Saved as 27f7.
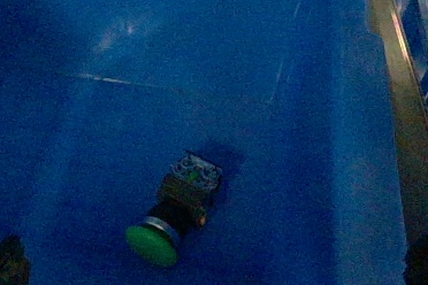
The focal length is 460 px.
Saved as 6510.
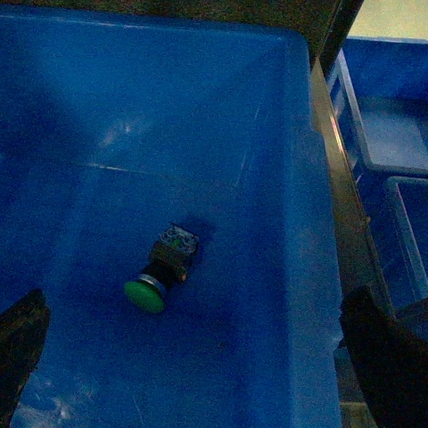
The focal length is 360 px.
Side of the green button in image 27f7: left.
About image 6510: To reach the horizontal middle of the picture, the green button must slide right.
